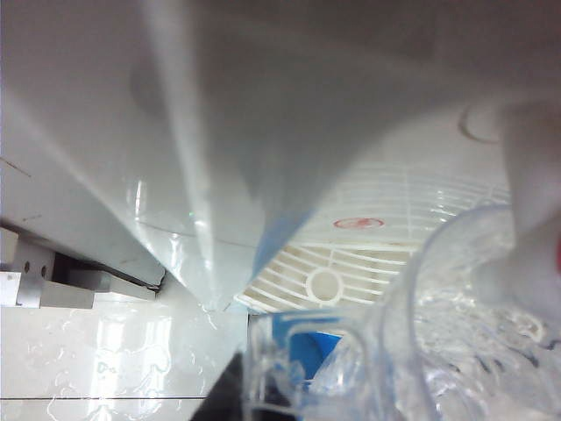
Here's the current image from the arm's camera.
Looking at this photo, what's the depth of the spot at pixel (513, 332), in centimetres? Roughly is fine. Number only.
14
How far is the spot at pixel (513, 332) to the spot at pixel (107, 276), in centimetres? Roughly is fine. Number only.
43
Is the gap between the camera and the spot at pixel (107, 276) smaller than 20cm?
no
